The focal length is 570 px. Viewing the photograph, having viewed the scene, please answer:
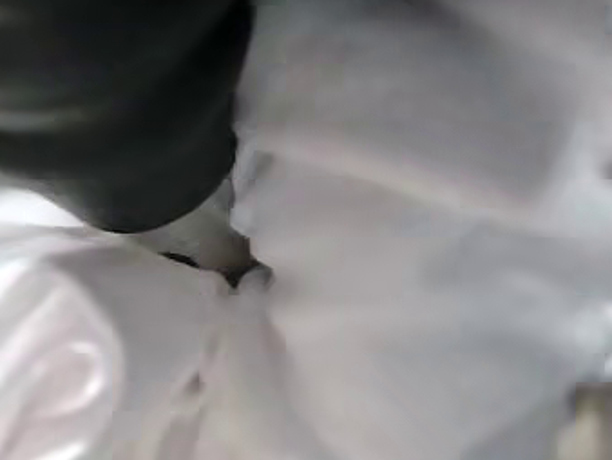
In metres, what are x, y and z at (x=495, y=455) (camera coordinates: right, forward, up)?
(0.032, 0.094, -0.038)

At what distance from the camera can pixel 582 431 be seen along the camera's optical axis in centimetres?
13.9

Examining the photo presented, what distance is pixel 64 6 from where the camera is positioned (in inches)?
2.43

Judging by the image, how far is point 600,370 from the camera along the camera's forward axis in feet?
0.300

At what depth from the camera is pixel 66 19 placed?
0.063 metres

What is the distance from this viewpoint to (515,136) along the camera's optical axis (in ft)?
0.252

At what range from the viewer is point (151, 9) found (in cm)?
6.6

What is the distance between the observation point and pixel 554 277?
0.082 m

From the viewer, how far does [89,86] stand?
0.233 feet

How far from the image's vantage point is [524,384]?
87 millimetres
